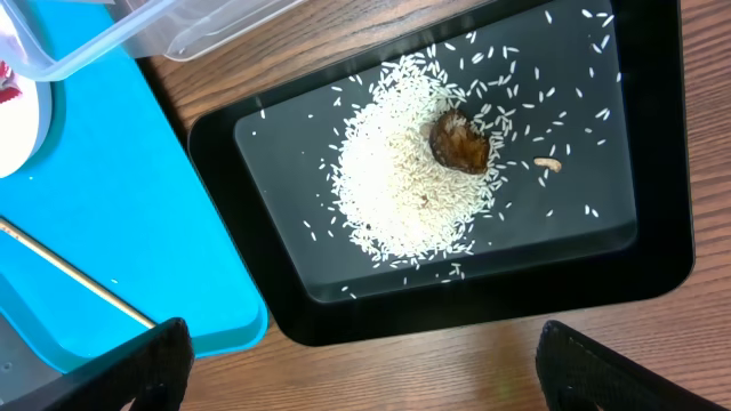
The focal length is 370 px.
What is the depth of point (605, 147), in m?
0.226
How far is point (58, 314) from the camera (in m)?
0.392
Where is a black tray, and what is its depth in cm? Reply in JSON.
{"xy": [572, 260], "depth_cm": 25.8}
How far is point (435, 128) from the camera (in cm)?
23.2
